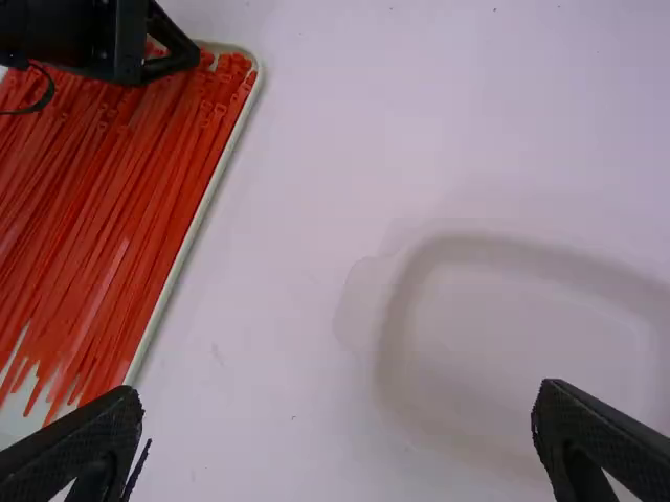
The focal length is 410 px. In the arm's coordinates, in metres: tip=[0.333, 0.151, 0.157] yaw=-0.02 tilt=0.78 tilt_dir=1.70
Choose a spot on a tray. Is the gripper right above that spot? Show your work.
Tray: at (157, 220)
Where the gripper would land: (383, 396)
Gap right in the image ≈ -0.176 m
Gap up in the image ≈ 0.137 m
Image right, in the arm's axes = (cos(yaw), sin(yaw)) = (cos(-0.02), sin(-0.02)) = (1.000, -0.020)
Image up, in the arm's axes = (-sin(yaw), cos(yaw)) = (0.020, 1.000)
Move = gap right × image right + gap up × image up = -0.176 × (1.000, -0.020) + 0.137 × (0.020, 1.000) = (-0.173, 0.141) m
New position = tip + move = (0.333, 0.151) + (-0.173, 0.141) = (0.160, 0.292) m
Length of the move = √((-0.173)² + 0.141²) = 0.223 m
Lined up (within 0.02 m)? 0.223 ≥ 0.02, so no
